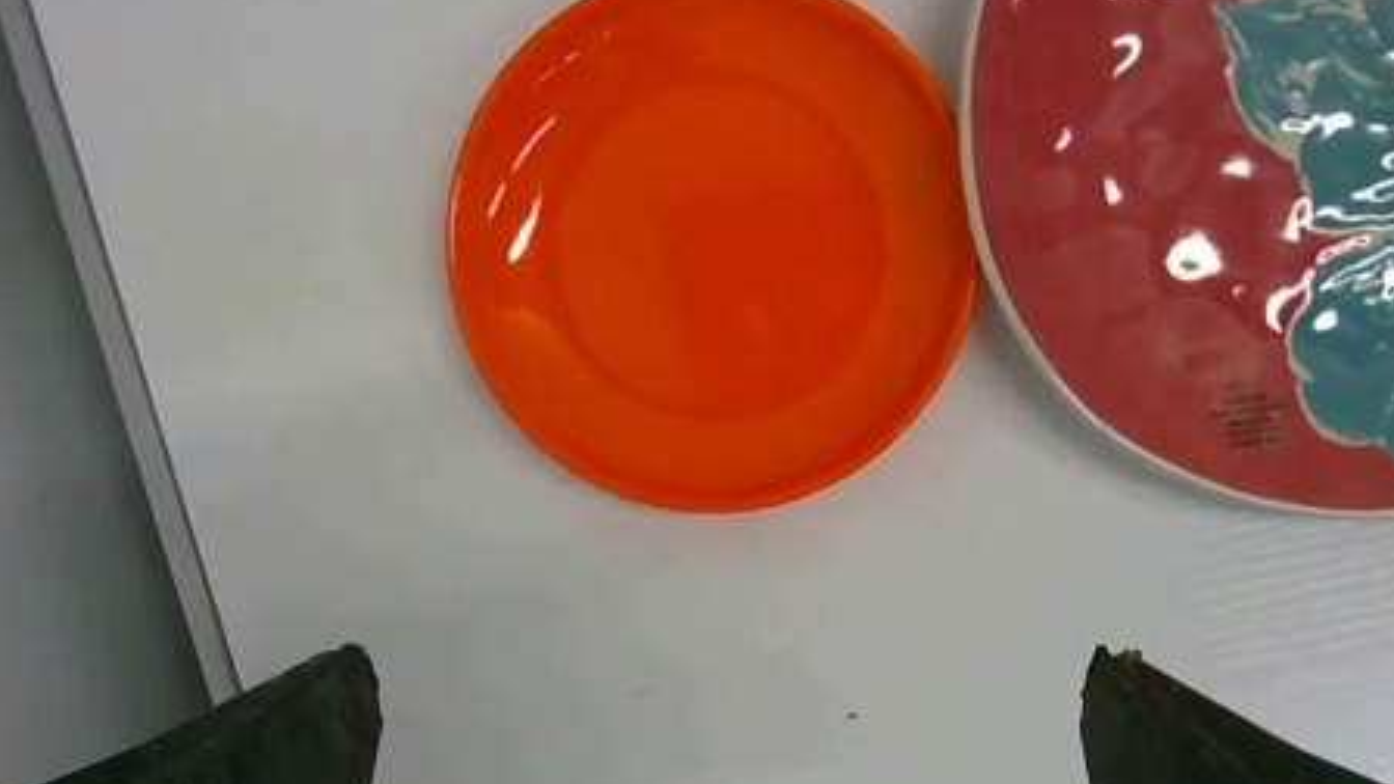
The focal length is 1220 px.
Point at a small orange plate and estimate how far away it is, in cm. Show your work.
Location: (714, 234)
Opposite edges: (445, 279), (959, 200)
Span in the image = √((959 - 445)² + (279 - 200)²) = 520 px
True span ≈ 14.8 cm
Depth = focal length · true span / span in the image = 1220 · 14.8 / 520 = 34.7 cm
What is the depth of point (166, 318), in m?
0.376
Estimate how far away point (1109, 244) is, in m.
0.334
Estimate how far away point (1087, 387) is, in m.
0.334
